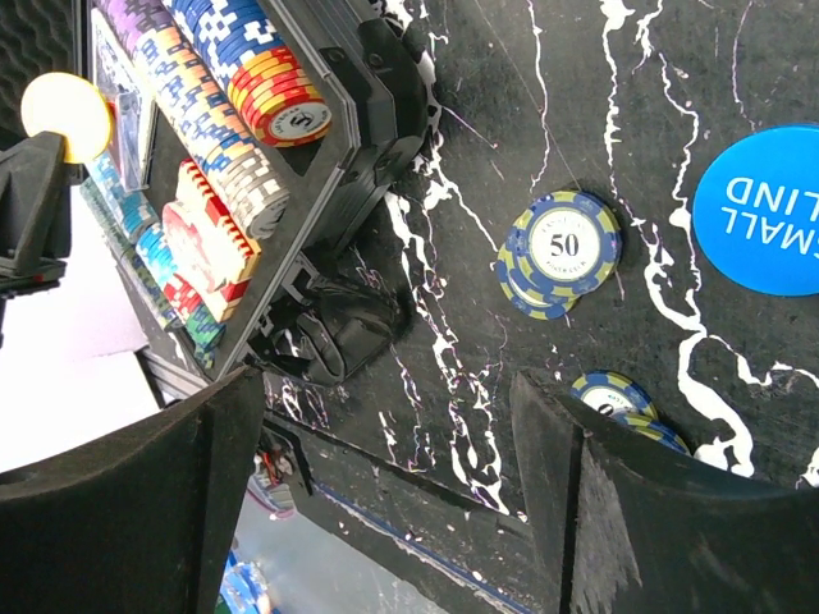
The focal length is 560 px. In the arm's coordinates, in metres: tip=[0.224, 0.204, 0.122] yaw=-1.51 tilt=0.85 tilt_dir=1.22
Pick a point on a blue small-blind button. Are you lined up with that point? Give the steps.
Blue small-blind button: at (794, 216)
Spot straight below the gripper: (577, 263)
Gap right in the image ≈ 0.060 m
Gap up in the image ≈ 0.034 m
Image right, in the arm's axes = (cos(yaw), sin(yaw)) = (cos(-1.51), sin(-1.51)) = (0.061, -0.998)
Image up, in the arm's axes = (-sin(yaw), cos(yaw)) = (0.998, 0.061)
Move = gap right × image right + gap up × image up = 0.060 × (0.061, -0.998) + 0.034 × (0.998, 0.061) = (0.038, -0.058) m
New position = tip + move = (0.224, 0.204) + (0.038, -0.058) = (0.262, 0.146) m
Length of the move = √(0.038² + (-0.058)²) = 0.069 m
Lined up (within 0.02 m)? 0.069 ≥ 0.02, so no
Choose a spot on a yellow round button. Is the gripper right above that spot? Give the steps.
Yellow round button: at (63, 105)
Spot straight below the gripper: (577, 263)
Gap right in the image ≈ -0.282 m
Gap up in the image ≈ 0.026 m
Image right, in the arm's axes = (cos(yaw), sin(yaw)) = (cos(-1.51), sin(-1.51)) = (0.061, -0.998)
Image up, in the arm's axes = (-sin(yaw), cos(yaw)) = (0.998, 0.061)
Move = gap right × image right + gap up × image up = -0.282 × (0.061, -0.998) + 0.026 × (0.998, 0.061) = (0.009, 0.283) m
New position = tip + move = (0.224, 0.204) + (0.009, 0.283) = (0.233, 0.487) m
Length of the move = √(0.009² + 0.283²) = 0.283 m
Lined up (within 0.02 m)? 0.283 ≥ 0.02, so no
